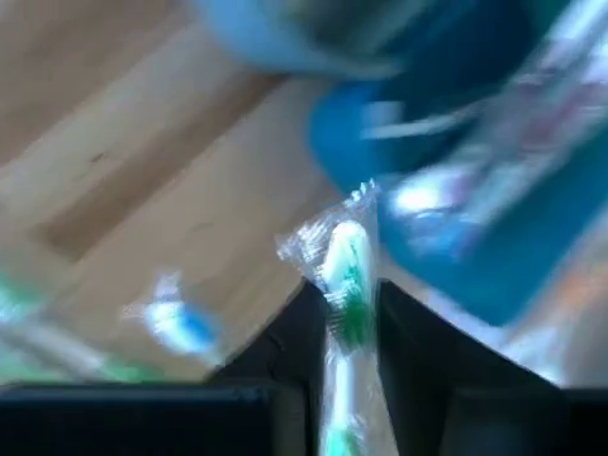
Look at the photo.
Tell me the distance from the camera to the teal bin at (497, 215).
approximately 21.9 cm
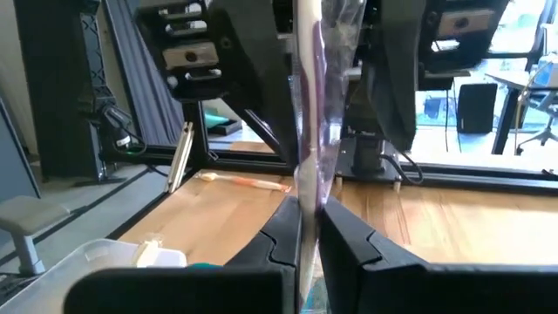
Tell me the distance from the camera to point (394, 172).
approximately 53.7 cm
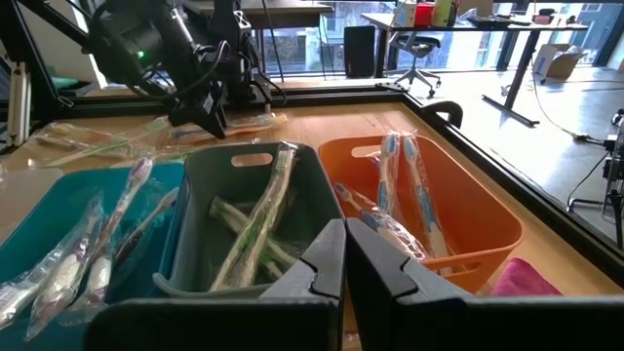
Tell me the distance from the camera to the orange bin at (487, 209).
approximately 29.3 cm
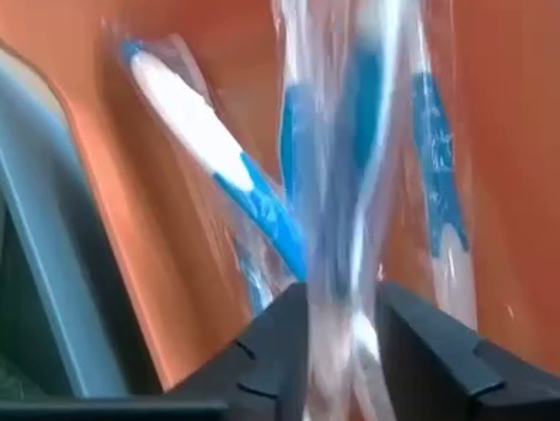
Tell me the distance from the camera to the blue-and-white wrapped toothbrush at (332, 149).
approximately 11.2 cm
